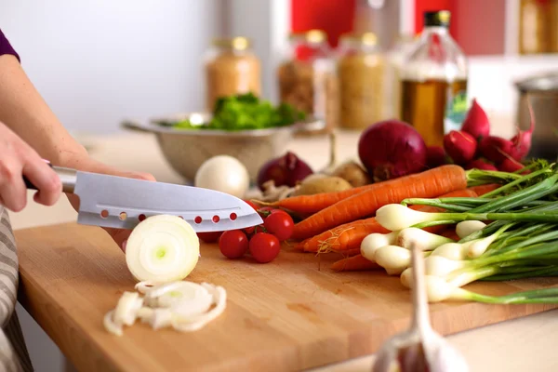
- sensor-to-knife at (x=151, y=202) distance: 95.1 centimeters.
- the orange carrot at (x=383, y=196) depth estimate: 106.2 centimeters.
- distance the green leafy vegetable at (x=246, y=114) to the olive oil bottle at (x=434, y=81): 27.7 centimeters.
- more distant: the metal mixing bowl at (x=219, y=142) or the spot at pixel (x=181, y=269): The metal mixing bowl at (x=219, y=142).
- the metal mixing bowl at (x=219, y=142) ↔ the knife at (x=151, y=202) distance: 39.3 centimeters.
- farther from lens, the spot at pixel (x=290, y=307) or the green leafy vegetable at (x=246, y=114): The green leafy vegetable at (x=246, y=114).
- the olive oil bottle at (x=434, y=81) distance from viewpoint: 140.9 centimeters.
